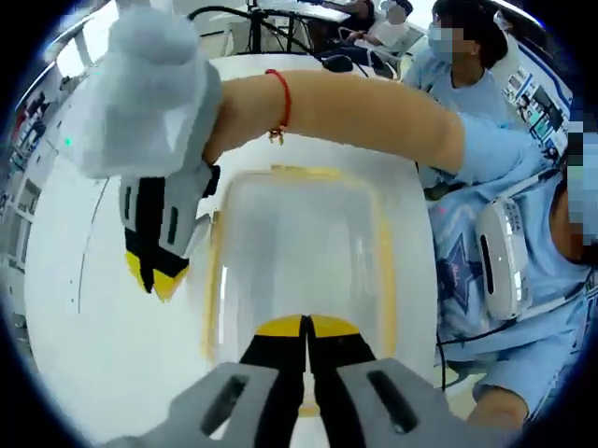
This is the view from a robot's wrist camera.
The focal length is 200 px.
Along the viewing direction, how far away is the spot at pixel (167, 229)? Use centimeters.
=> Estimated at 10.3 cm.
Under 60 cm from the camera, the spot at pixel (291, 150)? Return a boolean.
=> True
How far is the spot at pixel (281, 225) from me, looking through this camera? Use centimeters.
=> The depth is 22.6 cm.
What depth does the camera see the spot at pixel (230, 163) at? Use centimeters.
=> 25.3 cm or so.
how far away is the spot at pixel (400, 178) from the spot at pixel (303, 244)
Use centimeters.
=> Around 17.2 cm, point to point.
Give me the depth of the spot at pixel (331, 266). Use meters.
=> Maybe 0.212 m.
